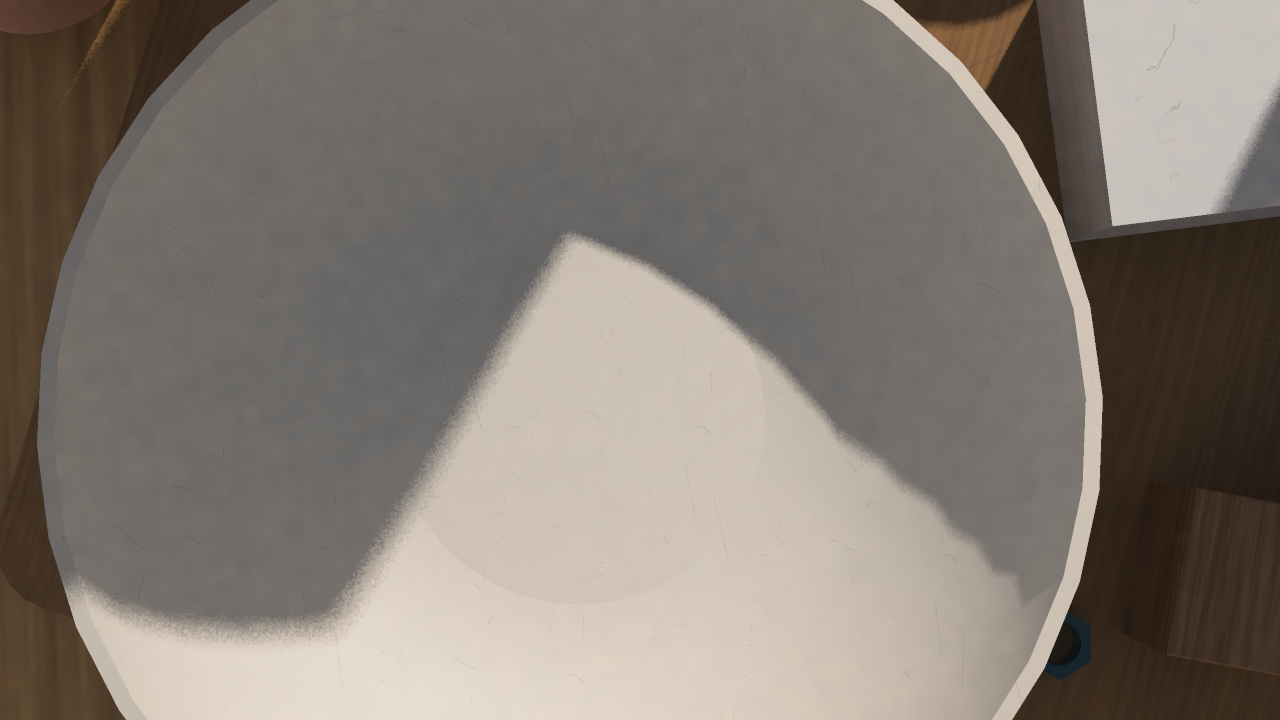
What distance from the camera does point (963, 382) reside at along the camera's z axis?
0.357 metres

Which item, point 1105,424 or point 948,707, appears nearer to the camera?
point 948,707

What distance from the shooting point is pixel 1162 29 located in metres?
0.345

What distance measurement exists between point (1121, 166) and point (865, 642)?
0.342ft

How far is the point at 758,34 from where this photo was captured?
1.153 ft

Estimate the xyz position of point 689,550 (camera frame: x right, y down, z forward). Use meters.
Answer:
(0.010, 0.039, 0.375)

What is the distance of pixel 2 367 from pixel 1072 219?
0.223 meters

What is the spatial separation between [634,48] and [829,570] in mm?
111

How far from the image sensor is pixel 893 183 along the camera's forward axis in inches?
14.05

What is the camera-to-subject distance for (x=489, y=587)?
0.374 m

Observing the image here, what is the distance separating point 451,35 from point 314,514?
0.100 m

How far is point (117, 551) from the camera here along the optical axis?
1.111 ft

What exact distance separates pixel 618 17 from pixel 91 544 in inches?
5.52

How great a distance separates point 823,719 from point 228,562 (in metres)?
0.120

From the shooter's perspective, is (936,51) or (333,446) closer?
(936,51)

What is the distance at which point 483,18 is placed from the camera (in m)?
0.354

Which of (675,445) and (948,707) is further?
(675,445)

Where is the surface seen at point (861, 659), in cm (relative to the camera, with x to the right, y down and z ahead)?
(4.3, 5.9, 35.9)

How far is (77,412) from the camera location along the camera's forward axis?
0.332 metres

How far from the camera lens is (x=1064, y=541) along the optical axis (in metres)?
0.327

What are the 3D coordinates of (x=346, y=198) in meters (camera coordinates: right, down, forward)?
(-0.059, -0.032, 0.368)
